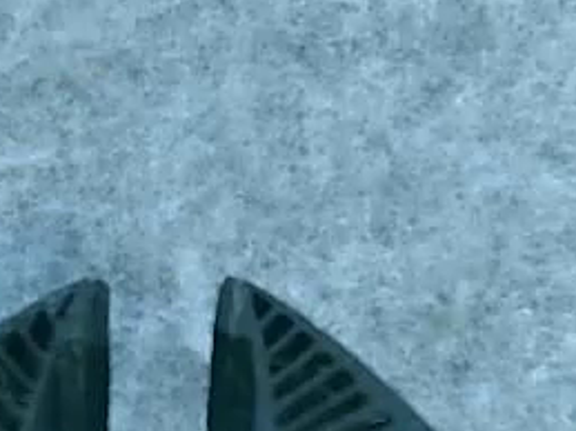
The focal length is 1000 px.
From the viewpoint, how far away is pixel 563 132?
173 mm

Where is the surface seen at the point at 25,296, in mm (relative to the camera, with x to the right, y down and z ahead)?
(-41, 13, 154)

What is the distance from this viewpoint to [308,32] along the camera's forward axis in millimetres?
171

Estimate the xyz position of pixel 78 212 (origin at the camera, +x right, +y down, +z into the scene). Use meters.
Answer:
(-0.033, 0.000, 0.158)

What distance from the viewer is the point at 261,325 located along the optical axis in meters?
0.117

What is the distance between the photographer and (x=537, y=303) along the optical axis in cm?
16.6

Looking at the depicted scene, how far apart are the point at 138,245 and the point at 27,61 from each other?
36 mm

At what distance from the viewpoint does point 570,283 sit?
16.8 centimetres

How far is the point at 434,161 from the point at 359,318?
0.029m

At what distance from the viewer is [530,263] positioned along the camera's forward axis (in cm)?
16.8

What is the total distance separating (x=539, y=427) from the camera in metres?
0.162

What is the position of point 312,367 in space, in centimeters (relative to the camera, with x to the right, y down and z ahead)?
(0.3, 1.6, 11.2)

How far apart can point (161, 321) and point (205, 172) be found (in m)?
0.025

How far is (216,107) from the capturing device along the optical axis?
0.165 m

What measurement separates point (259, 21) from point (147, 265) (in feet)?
0.152

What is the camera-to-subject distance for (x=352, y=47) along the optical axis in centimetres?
17.1

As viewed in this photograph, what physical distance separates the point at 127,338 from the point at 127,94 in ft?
0.131

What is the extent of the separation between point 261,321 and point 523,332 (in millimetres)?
62
